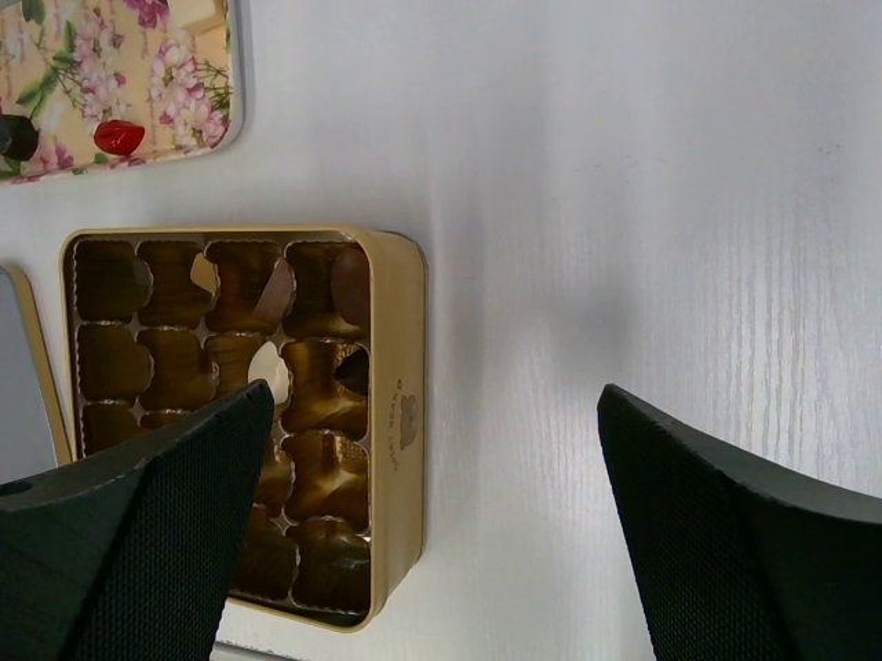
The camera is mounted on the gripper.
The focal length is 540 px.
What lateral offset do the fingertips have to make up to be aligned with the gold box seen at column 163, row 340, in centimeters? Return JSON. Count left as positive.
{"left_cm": 14.1}
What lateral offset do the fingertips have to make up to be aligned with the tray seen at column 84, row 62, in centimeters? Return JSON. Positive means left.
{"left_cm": 21.5}
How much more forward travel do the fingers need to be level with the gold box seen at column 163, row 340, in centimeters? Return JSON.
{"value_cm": 8.9}
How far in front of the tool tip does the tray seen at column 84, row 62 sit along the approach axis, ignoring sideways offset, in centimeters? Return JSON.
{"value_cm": 24.7}
